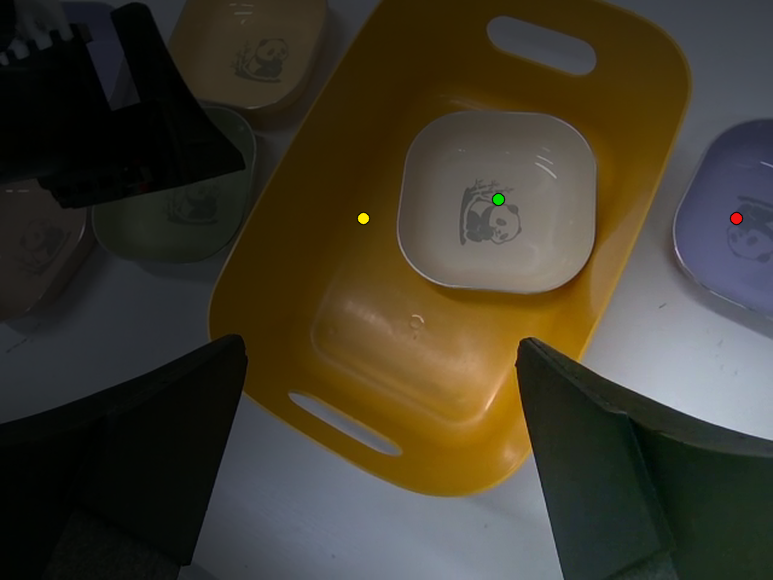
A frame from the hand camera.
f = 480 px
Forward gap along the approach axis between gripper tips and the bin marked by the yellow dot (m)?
0.221 metres or so.
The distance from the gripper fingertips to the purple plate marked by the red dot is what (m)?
Approximately 0.350 metres.
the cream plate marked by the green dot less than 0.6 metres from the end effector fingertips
Yes.
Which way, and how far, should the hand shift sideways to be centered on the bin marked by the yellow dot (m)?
0.025 metres left, more or less.
